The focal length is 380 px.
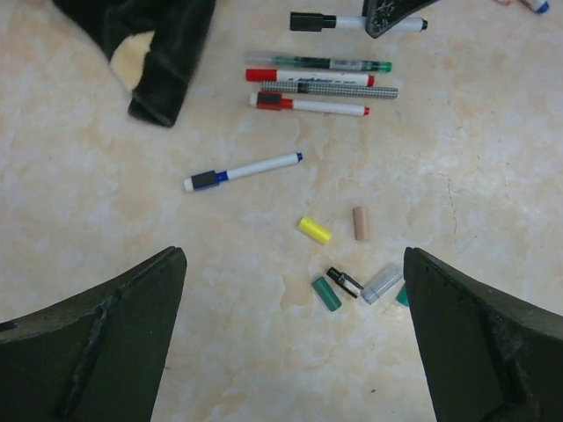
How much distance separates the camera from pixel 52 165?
14.66 inches

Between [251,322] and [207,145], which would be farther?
[207,145]

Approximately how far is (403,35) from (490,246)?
219mm

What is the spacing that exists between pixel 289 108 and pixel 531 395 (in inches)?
12.86

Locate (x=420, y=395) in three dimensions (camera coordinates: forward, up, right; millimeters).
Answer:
(323, -159, 120)

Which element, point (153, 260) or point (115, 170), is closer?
point (153, 260)

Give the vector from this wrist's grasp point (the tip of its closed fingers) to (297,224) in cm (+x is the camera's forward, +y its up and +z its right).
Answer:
(20.1, 0.7, 1.1)

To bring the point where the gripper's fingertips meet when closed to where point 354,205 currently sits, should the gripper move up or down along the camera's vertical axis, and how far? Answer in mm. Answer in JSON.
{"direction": "up", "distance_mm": 25}

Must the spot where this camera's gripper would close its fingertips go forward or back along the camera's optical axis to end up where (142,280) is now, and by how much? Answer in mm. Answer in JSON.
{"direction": "back", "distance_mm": 40}

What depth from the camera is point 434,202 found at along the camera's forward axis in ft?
1.13

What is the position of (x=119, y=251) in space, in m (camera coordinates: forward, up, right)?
(0.356, -0.037, -0.150)

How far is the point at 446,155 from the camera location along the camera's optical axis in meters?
0.35

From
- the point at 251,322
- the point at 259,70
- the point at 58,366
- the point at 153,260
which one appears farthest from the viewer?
the point at 259,70

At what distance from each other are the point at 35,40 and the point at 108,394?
43.0 centimetres

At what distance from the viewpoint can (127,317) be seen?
0.326ft

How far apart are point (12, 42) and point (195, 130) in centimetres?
21.8

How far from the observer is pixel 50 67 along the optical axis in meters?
0.39

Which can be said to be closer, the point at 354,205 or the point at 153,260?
the point at 153,260

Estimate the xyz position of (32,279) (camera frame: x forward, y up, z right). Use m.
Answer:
(0.358, -0.063, -0.232)

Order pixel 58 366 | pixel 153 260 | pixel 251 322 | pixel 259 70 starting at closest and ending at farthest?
pixel 58 366, pixel 153 260, pixel 251 322, pixel 259 70

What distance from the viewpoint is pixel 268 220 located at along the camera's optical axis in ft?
1.15

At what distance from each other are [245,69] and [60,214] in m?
0.23

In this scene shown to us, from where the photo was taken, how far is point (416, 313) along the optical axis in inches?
5.21

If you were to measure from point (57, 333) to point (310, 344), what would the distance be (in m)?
0.29

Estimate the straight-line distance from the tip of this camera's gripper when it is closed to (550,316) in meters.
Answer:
0.09

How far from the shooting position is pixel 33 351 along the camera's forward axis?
64 millimetres

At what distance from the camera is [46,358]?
0.07m
